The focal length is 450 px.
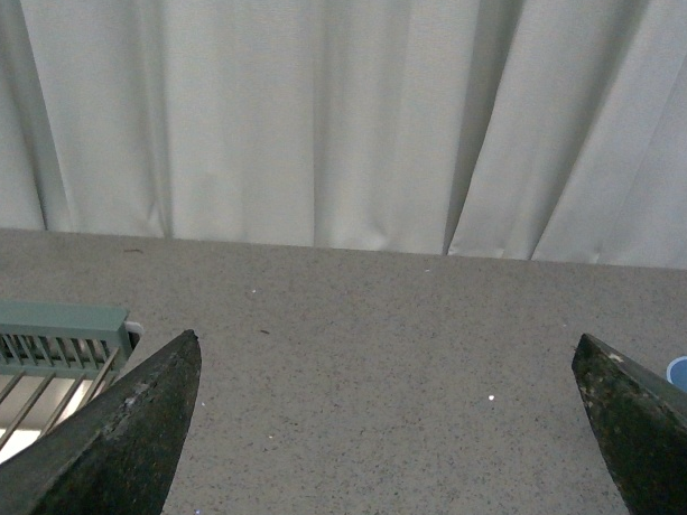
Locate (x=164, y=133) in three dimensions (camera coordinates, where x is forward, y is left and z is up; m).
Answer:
(0.581, 0.233, 0.161)

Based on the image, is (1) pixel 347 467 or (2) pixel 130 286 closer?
(1) pixel 347 467

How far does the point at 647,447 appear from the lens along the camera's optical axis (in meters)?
0.077

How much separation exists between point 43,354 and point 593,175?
0.683 metres

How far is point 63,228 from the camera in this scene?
0.667m

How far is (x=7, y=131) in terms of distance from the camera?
0.578 m

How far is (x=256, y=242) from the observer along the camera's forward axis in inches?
25.71

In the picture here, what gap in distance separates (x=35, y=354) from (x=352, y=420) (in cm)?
35.6

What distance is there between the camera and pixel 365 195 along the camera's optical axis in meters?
0.612

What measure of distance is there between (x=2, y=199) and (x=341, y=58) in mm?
514

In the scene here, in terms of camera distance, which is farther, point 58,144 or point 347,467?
point 58,144

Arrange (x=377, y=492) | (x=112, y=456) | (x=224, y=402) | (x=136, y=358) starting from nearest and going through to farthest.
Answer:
(x=112, y=456) → (x=377, y=492) → (x=224, y=402) → (x=136, y=358)

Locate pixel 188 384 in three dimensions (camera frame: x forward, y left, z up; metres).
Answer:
(0.092, 0.032, -0.026)

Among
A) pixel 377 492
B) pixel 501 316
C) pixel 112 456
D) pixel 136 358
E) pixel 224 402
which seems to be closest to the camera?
pixel 112 456

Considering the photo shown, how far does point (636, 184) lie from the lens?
23.27 inches

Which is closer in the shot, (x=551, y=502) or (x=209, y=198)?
(x=551, y=502)

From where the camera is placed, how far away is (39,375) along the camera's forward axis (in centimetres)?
48.0

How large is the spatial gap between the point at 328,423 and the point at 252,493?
89mm

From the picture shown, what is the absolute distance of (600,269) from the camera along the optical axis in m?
0.654

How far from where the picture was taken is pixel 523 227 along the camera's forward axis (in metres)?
0.636

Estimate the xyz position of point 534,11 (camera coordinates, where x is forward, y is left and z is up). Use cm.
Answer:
(47.9, -20.4, 26.3)

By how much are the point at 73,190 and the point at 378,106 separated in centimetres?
43.0

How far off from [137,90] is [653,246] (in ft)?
2.424
